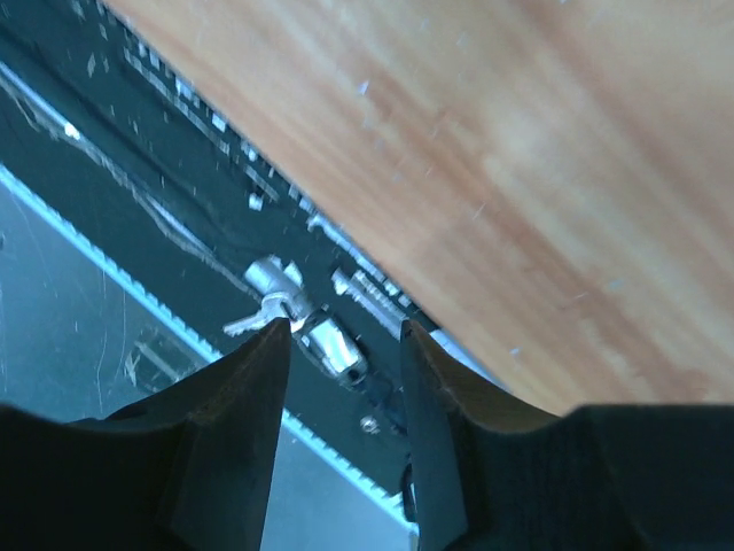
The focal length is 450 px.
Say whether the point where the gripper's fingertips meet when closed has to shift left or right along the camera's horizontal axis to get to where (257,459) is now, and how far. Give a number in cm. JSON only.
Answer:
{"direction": "left", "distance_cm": 1.9}

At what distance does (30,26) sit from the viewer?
0.220m

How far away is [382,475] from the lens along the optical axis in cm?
29.5

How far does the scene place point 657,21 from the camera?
0.541ft

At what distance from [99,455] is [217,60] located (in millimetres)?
204

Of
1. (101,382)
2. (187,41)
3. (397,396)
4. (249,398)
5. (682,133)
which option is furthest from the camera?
(101,382)

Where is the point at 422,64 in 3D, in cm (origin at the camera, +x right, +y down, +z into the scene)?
(2.5, -8.8, 18.8)

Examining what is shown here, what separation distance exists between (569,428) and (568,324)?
0.670 feet

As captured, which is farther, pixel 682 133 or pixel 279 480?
pixel 279 480

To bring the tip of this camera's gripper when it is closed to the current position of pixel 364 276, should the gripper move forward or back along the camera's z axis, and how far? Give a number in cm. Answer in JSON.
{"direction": "forward", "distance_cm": 8.9}

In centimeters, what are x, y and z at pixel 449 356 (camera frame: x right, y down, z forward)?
(2.1, 2.1, 11.0)

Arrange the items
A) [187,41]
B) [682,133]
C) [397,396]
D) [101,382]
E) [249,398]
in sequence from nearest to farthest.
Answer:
[249,398]
[682,133]
[187,41]
[397,396]
[101,382]

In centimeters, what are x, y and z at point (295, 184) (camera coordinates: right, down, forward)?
(-3.4, -4.4, 22.4)

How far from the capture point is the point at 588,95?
0.180 meters

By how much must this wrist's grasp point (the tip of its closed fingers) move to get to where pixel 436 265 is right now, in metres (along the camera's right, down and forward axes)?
(0.043, -0.023, 0.077)

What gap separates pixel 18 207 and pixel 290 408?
20.7 centimetres

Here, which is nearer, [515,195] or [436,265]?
[515,195]

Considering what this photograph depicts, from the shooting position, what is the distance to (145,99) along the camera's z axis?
0.732 feet

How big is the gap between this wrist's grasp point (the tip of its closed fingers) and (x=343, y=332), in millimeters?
106

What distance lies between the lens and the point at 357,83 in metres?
0.197

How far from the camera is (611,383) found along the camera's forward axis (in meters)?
0.233

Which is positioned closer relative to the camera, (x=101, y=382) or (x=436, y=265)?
(x=436, y=265)

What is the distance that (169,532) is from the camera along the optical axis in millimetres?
64

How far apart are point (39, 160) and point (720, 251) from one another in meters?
0.349

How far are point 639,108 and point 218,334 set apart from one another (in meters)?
0.246

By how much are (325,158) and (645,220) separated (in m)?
0.148

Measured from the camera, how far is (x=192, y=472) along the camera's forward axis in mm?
66
